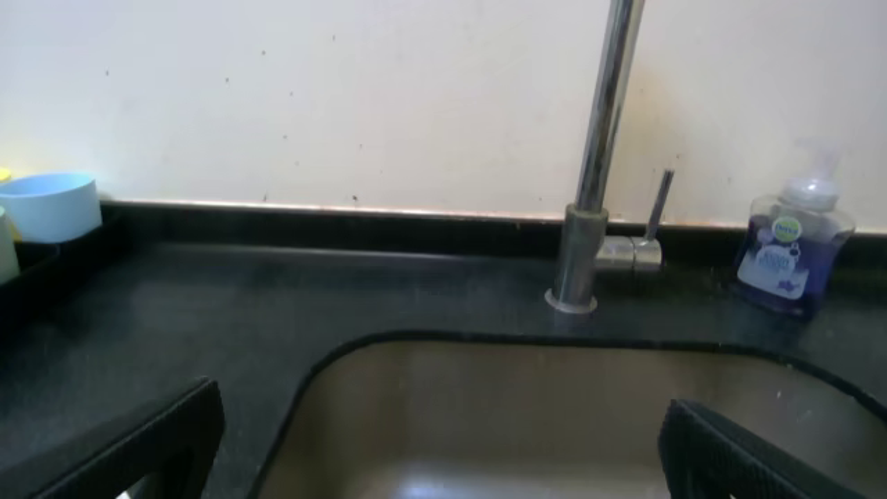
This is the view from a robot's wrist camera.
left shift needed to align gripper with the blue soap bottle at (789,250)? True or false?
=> False
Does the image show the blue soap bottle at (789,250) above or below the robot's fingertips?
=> Above
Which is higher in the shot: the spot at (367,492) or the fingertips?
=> The fingertips
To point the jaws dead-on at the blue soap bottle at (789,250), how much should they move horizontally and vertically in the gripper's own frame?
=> 12 inches to the right and 5 inches down
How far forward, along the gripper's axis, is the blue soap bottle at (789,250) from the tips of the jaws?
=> 12 inches
